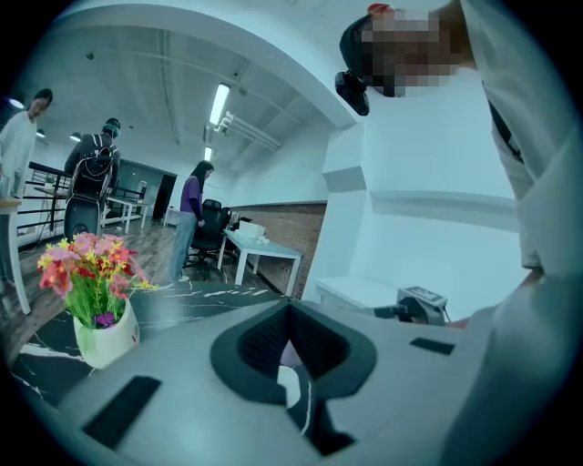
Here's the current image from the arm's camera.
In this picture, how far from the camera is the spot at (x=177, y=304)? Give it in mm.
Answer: 277 millimeters
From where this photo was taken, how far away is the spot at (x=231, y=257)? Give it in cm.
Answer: 323.3 centimeters
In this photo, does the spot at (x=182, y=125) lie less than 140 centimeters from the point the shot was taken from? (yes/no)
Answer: no
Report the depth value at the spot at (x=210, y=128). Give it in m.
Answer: 2.397 meters
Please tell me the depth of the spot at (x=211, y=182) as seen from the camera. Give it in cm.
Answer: 496.0 centimeters
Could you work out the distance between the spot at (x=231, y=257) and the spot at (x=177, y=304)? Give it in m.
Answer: 3.198 meters
